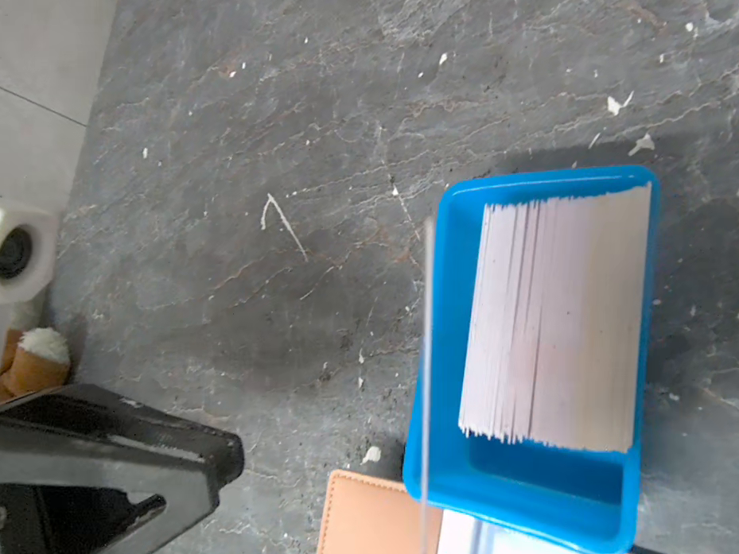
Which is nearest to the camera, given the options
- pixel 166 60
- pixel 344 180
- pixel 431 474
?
pixel 431 474

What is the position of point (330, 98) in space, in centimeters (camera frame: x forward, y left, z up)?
(38.1, 2.5, 11.5)

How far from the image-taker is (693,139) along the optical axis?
21.9 centimetres

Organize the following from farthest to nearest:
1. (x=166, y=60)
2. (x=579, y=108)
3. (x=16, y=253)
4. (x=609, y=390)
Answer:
(x=166, y=60) → (x=579, y=108) → (x=16, y=253) → (x=609, y=390)

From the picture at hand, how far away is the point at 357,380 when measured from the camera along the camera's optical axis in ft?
1.023

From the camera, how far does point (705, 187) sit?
0.695 feet

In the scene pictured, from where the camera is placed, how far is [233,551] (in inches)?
13.66

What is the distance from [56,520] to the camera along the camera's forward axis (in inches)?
7.50

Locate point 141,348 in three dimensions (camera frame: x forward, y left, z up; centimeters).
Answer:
(46.9, 18.6, -5.7)

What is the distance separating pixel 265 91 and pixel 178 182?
11.6 centimetres

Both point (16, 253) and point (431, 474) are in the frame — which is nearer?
point (16, 253)

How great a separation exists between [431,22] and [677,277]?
0.210 m

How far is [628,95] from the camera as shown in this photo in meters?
0.242

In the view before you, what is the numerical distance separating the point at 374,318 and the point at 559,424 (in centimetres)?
14.9

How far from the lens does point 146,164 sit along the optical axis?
534mm

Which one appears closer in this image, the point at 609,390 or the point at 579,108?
the point at 609,390

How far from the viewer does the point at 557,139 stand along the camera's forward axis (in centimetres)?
26.1

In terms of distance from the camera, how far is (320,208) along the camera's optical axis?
14.30 inches

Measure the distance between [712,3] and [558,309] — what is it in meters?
0.154

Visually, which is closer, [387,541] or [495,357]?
[495,357]

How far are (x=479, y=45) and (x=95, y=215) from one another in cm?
44.4

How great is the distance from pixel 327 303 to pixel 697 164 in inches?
8.50

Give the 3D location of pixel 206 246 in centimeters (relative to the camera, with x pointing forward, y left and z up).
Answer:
(43.9, 12.5, 2.1)
